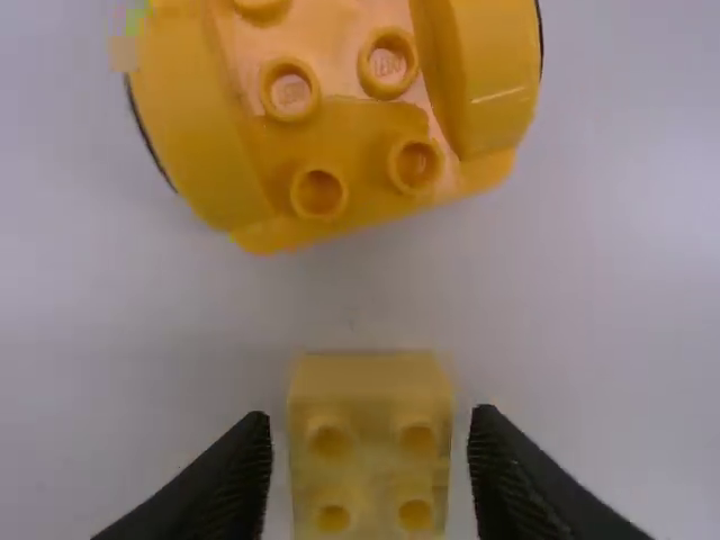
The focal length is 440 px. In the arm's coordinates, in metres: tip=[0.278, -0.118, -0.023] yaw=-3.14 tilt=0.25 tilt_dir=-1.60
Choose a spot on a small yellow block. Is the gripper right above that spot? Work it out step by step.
Small yellow block: pixel (369, 388)
Where the gripper would land: (371, 433)
Offset right in the image ~ 0.000 m
Offset up in the image ~ 0.014 m
Image right, in the arm's axes = (cos(yaw), sin(yaw)) = (cos(-3.14), sin(-3.14)) = (-1.000, -0.002)
Image up, in the arm's axes = (-sin(yaw), cos(yaw)) = (0.002, -1.000)
Move = offset right * image right + offset up * image up = 0.000 * (-1.000, -0.002) + 0.014 * (0.002, -1.000) = (0.000, -0.014) m
New position = tip + move = (0.278, -0.118) + (0.000, -0.014) = (0.278, -0.132) m
Distance to move = sqrt(0.000**2 + (-0.014)**2) = 0.014 m
Lined up (within 0.02 m)? 0.014 < 0.02, so yes
